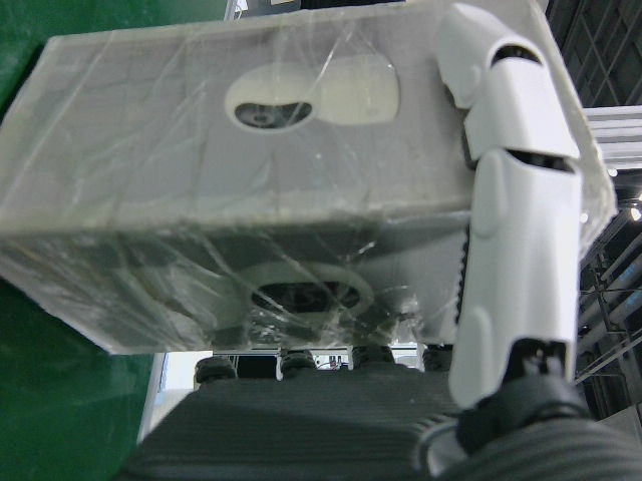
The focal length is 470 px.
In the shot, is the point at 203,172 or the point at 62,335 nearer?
the point at 203,172

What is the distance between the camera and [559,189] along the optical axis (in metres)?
0.08

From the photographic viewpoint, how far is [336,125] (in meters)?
0.13

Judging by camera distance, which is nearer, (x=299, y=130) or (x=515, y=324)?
(x=515, y=324)

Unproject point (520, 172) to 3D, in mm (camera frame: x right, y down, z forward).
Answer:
(34, -12, 80)

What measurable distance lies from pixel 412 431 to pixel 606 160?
47.5cm

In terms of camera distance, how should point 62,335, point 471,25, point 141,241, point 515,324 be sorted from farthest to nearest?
point 62,335, point 141,241, point 471,25, point 515,324

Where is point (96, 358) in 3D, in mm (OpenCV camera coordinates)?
(-90, 46, 185)

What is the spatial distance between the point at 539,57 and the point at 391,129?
40mm

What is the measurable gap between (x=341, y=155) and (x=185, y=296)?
67 mm

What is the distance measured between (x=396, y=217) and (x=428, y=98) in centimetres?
3.7

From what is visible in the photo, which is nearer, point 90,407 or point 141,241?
point 141,241

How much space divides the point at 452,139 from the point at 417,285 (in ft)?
0.14

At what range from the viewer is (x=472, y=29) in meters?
0.10

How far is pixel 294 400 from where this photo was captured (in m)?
0.09

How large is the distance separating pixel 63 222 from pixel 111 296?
0.114ft

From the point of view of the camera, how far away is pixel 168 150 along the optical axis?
13.1cm

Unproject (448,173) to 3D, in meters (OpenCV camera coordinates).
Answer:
(0.030, -0.016, 0.110)

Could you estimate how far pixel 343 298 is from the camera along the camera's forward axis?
14.4 cm

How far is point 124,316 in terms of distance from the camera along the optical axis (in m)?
0.16

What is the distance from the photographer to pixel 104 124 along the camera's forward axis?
0.462 ft

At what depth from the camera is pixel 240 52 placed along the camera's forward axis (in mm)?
151

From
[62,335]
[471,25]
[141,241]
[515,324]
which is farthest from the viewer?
[62,335]
